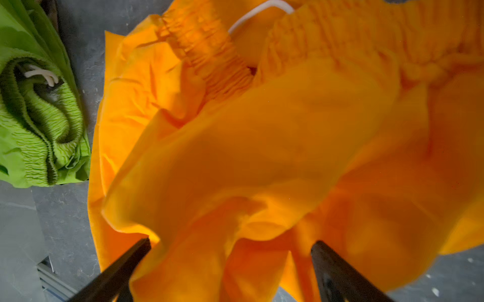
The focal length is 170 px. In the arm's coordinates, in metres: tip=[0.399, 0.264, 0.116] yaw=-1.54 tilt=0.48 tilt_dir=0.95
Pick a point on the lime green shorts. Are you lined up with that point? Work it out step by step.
Lime green shorts: at (33, 125)
Going straight down, the gripper lands at: (266, 183)
Offset right in the image ≈ -0.325 m
Offset up in the image ≈ 0.056 m
Image right, in the arm's axes = (cos(yaw), sin(yaw)) = (cos(-1.54), sin(-1.54)) = (0.031, -1.000)
Image up, in the arm's axes = (-sin(yaw), cos(yaw)) = (1.000, 0.031)
Move = offset right * image right + offset up * image up = -0.325 * (0.031, -1.000) + 0.056 * (1.000, 0.031) = (0.046, 0.327) m
Goal = tip + move = (0.399, 0.264) + (0.046, 0.327) = (0.445, 0.591) m
Length of the move = sqrt(0.046^2 + 0.327^2) = 0.330 m
Lined up (within 0.02 m)? 0.330 >= 0.02, so no
